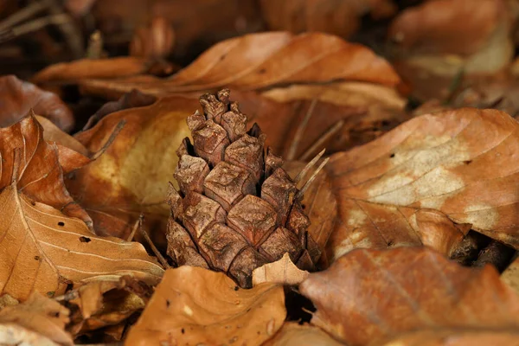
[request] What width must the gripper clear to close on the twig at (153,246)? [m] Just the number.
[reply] 0.001
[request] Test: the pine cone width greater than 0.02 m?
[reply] Yes.
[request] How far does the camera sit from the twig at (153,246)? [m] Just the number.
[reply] 0.205
